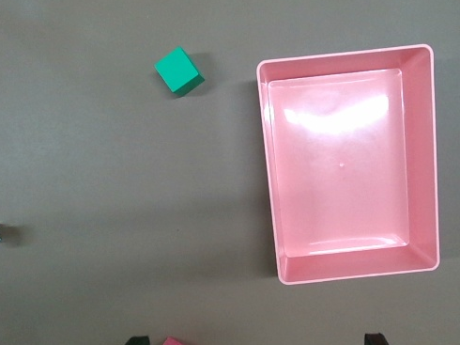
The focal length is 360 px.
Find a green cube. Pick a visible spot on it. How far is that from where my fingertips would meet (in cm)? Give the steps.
Where the fingertips would meet: pixel (258, 339), depth ~ 16.4 cm
Green cube: pixel (176, 69), depth ~ 53.6 cm
Ahead = object depth - fingertip depth = 53.6 - 16.4 = 37.2 cm
Right of the fingertips ~ -14.5 cm
Down from the fingertips ~ -26.5 cm
Distance = sqrt(ahead**2 + right**2 + down**2) = sqrt(37.2**2 + (-14.5)**2 + (-26.5)**2) = 47.9 cm
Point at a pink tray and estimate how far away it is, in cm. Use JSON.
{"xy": [349, 137], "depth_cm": 59.9}
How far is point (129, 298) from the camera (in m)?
0.650
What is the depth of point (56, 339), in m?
0.664
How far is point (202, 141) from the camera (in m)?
0.602
